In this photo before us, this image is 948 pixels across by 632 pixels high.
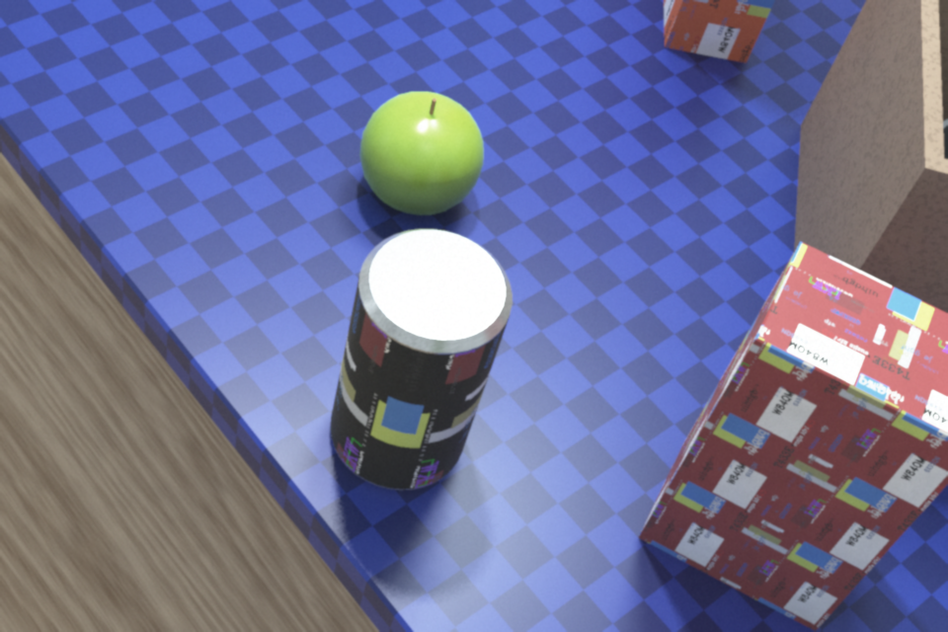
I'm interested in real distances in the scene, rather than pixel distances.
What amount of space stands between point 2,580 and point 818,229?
0.871 metres

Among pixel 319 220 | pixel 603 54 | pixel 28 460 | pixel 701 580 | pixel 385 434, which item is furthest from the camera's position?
pixel 28 460

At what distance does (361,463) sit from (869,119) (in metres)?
0.316

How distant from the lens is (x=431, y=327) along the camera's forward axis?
0.587 m

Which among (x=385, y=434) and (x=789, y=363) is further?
(x=385, y=434)

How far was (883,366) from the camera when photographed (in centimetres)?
56.0

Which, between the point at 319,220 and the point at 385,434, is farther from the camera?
the point at 319,220

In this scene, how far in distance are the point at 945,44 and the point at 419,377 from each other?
0.401 meters

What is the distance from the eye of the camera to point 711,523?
2.143ft

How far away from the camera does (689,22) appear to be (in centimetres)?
88.7

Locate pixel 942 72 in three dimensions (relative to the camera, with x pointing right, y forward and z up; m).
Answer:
(0.271, 0.825, 0.141)

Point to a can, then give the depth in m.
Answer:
(418, 356), 0.588 m

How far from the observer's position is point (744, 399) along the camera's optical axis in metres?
0.584

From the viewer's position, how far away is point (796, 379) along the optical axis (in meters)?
0.562

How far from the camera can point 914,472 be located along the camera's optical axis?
569 mm

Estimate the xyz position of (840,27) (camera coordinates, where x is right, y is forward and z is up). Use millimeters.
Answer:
(245, 951, 193)

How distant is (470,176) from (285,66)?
0.497ft

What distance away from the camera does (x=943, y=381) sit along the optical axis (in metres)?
0.561
